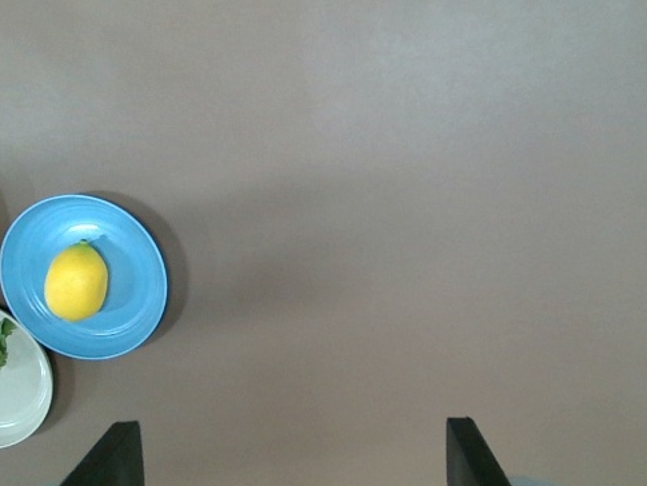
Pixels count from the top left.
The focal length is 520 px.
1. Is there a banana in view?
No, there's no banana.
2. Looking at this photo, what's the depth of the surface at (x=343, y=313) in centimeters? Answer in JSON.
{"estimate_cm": 61.3}
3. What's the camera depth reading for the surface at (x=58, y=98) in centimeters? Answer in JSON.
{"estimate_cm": 58.1}
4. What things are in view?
A lemon, a blue plate, a whitish dish, some leafy green, and dark gripper fingers.
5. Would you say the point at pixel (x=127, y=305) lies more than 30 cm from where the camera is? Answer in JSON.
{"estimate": true}
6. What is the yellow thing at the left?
It is a lemon.
